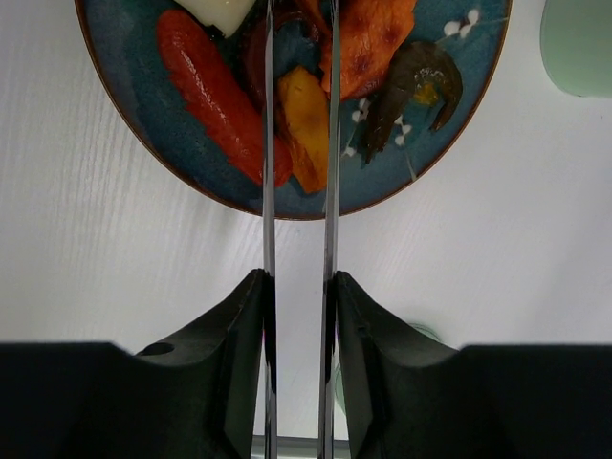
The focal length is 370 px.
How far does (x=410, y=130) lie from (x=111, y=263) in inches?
8.10

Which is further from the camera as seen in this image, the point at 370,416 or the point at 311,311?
the point at 311,311

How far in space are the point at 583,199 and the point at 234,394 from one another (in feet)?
1.122

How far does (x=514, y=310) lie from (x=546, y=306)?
0.117 ft

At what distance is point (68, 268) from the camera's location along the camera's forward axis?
0.232m

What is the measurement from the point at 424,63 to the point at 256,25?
0.313ft

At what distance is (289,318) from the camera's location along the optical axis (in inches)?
11.30

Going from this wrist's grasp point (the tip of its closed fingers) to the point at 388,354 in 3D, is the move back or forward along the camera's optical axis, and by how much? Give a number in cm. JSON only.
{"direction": "back", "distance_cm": 8.0}

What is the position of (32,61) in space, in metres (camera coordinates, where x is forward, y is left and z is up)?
(0.185, 0.138, 0.086)

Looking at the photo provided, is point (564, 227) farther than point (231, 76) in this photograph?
Yes

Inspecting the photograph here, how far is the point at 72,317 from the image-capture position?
246 mm

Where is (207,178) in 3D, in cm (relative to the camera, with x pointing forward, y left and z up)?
(20.2, 5.4, 3.0)

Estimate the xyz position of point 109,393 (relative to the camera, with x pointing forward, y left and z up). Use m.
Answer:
(0.035, 0.019, -0.015)

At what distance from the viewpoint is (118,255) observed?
0.236 metres

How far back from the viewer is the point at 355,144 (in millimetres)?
227

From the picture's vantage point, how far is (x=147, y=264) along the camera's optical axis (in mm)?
243

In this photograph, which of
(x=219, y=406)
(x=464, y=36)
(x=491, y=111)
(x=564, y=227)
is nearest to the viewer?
(x=219, y=406)

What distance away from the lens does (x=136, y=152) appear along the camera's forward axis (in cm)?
21.4

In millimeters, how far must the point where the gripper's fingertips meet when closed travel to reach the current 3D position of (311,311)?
146

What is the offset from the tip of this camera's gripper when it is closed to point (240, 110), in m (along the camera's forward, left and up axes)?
(0.035, 0.031, 0.080)

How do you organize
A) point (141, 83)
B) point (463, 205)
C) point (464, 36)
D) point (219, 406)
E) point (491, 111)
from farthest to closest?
point (463, 205), point (491, 111), point (464, 36), point (141, 83), point (219, 406)

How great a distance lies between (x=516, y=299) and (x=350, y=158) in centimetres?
22.5

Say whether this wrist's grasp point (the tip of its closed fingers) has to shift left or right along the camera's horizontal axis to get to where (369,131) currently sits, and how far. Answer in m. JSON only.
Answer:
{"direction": "right", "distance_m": 0.039}

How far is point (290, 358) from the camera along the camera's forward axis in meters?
0.303

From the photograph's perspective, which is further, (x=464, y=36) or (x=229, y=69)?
(x=464, y=36)

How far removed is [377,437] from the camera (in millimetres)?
69

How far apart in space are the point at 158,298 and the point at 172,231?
51 mm
